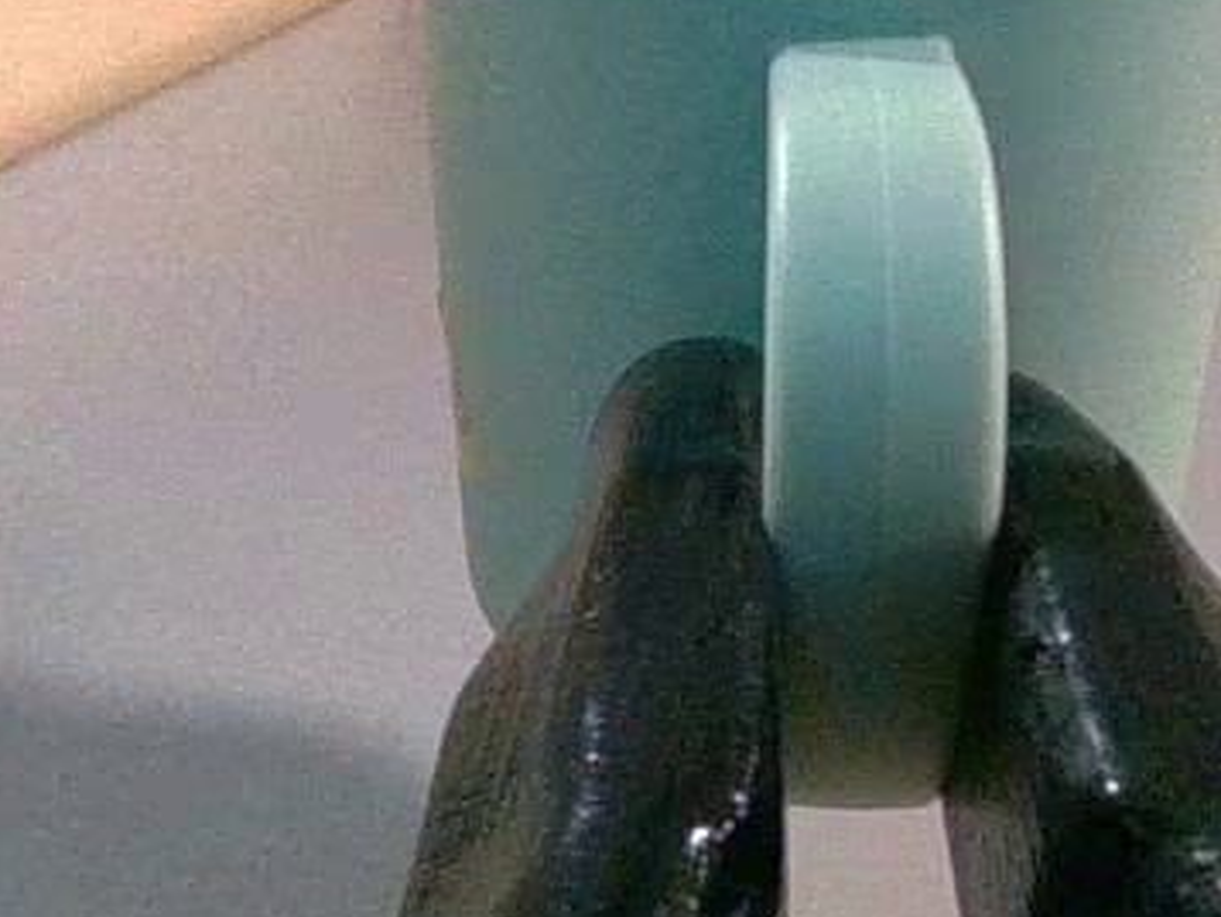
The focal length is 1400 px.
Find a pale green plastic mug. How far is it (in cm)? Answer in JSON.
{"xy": [846, 196], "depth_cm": 7.5}
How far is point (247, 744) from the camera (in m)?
0.203
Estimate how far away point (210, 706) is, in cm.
20.8
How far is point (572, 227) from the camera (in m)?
0.109
